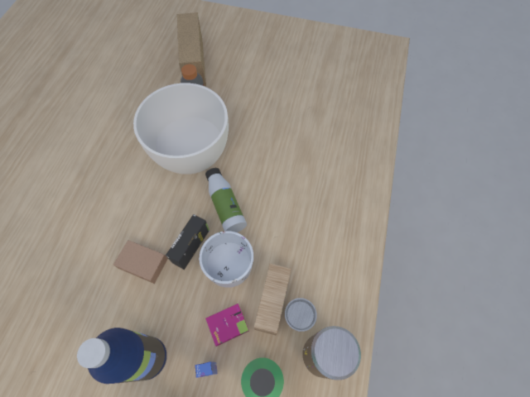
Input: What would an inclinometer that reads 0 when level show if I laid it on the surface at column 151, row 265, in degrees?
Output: ~0°
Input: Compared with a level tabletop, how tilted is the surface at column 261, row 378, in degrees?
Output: ~0°
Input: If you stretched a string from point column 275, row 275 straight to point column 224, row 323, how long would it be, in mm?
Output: ~113 millimeters
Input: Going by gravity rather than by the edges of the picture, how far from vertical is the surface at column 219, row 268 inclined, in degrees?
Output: ~90°
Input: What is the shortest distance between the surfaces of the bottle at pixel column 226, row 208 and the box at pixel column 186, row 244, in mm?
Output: ~24 millimeters
